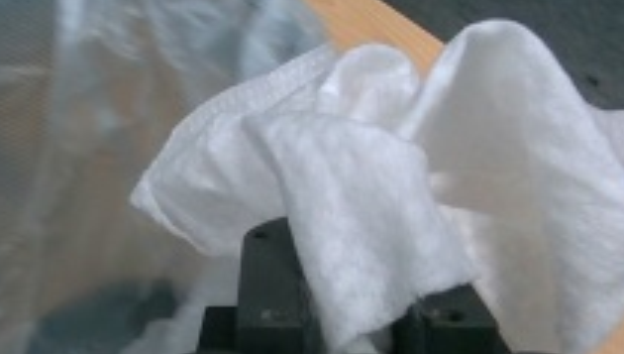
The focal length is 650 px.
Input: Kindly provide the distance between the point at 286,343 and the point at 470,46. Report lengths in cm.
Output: ~6.4 centimetres
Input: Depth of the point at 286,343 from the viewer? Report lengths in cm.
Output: ~7.7 centimetres
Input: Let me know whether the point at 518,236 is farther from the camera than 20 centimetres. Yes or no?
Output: no
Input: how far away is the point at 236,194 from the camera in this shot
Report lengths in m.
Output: ~0.123 metres
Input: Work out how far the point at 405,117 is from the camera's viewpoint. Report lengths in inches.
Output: ~4.8 inches
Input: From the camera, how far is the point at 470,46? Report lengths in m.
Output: ~0.114 metres
